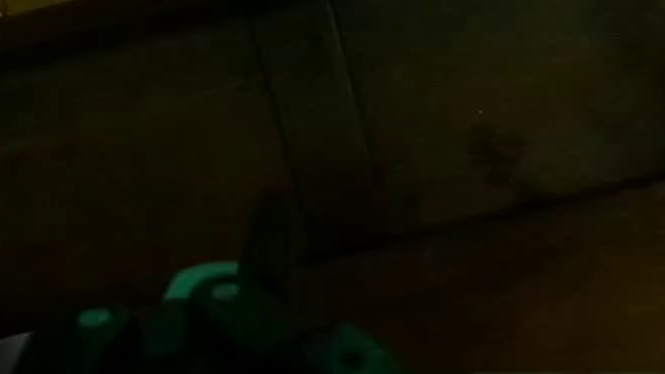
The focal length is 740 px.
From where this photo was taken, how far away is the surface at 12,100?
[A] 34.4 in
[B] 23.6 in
B
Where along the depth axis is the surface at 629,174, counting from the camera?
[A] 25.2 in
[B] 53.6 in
A
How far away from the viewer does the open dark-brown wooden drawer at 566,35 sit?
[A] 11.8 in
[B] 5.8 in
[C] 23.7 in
C
